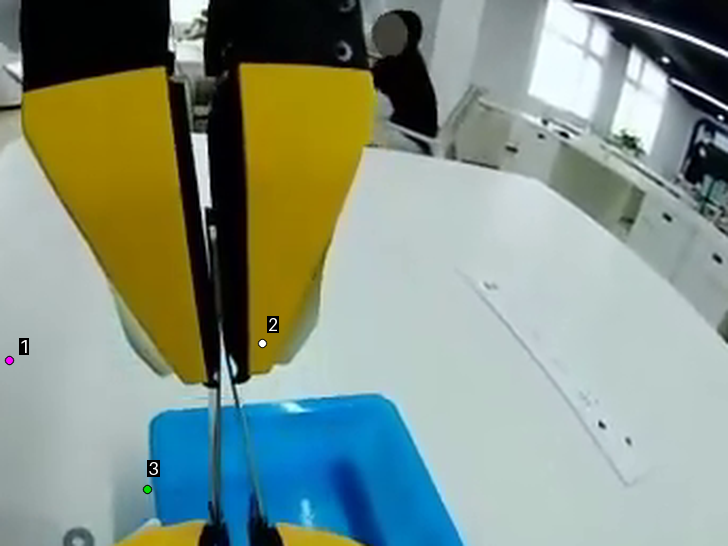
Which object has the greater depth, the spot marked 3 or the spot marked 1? The spot marked 1
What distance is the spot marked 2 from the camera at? Roughly 6.8 centimetres
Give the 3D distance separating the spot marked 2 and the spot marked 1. Roughly 27.0 centimetres
